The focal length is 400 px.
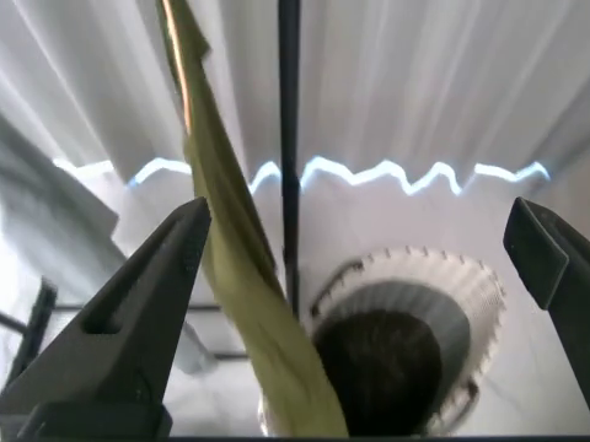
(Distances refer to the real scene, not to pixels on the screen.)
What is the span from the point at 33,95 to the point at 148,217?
0.47 m

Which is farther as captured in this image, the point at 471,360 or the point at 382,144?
the point at 382,144

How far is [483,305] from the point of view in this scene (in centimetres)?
83.2

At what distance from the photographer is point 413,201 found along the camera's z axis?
4.747 ft

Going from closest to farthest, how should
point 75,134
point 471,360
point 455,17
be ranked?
point 471,360 < point 455,17 < point 75,134

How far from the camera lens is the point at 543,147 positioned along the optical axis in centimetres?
139.8

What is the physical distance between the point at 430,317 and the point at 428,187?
62.7 cm

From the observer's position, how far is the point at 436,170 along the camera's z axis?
1.49 m

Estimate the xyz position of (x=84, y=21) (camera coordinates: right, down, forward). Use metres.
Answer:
(-0.490, -0.467, 0.965)

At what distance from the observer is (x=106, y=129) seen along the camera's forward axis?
4.050 ft

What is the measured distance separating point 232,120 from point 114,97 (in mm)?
333

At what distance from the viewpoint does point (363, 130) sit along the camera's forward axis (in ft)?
4.29

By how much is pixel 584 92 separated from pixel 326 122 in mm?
831

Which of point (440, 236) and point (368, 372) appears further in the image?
point (440, 236)

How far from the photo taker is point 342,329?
3.590ft

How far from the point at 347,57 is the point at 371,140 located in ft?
1.17

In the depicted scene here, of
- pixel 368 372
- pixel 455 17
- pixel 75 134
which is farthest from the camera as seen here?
pixel 75 134

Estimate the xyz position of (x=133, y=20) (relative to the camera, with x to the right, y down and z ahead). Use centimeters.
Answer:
(-38.6, -48.4, 98.6)

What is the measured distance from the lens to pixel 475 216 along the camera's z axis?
56.01 inches

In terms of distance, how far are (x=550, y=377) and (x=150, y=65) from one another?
4.705 feet

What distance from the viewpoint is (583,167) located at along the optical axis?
1.17m

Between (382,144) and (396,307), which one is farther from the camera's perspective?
(382,144)

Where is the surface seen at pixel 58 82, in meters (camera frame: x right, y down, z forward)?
(-0.661, -0.389, 1.168)
